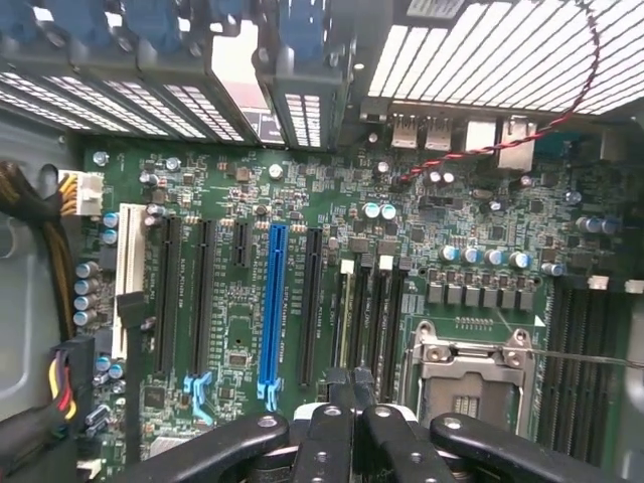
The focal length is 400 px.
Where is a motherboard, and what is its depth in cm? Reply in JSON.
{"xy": [283, 266], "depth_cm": 22.0}
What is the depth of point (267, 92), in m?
0.13
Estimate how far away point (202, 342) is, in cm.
22.4
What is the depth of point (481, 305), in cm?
22.5
